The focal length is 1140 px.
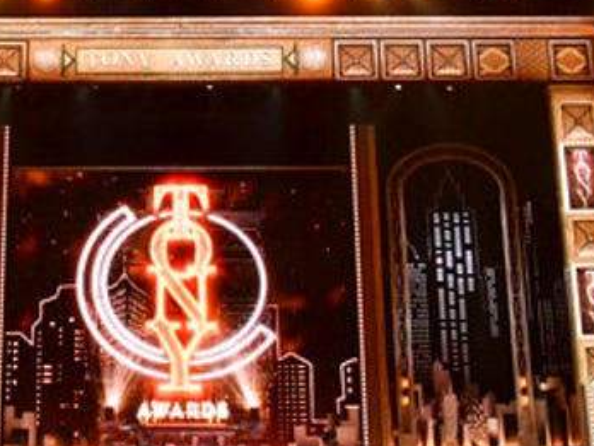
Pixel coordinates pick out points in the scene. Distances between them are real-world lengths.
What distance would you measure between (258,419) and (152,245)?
7.61ft

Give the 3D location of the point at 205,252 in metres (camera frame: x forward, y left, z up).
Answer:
(13.22, 1.06, -0.34)

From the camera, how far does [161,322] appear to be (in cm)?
1303

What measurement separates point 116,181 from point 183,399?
2.63m

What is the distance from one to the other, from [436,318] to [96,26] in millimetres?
5119

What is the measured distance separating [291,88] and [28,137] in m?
3.14

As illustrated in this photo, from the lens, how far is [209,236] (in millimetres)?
13293

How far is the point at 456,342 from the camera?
13.3 m

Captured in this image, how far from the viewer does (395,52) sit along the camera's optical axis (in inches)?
517

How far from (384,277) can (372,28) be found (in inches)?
112

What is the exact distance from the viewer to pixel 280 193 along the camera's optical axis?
529 inches

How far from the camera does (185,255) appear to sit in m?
13.2

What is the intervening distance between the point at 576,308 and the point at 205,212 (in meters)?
4.29

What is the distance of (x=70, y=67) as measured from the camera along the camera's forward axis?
42.2 feet

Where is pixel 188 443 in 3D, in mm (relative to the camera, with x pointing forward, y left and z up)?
(12843, 1218, -2468)

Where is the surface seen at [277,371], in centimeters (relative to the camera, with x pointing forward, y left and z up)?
(1304, 23, -168)

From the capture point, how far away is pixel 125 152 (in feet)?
43.6

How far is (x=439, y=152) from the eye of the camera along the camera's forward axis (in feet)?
44.6
